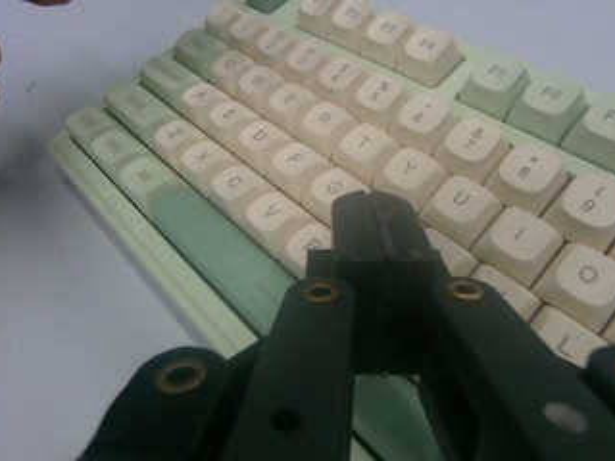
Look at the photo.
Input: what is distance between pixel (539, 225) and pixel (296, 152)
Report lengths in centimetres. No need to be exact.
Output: 7
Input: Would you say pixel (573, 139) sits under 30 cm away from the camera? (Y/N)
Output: Y
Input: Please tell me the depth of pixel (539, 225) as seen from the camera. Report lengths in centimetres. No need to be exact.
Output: 10
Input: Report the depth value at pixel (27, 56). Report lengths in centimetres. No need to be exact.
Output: 26
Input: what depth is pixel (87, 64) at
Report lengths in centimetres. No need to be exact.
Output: 25
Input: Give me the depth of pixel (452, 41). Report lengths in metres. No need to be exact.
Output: 0.14
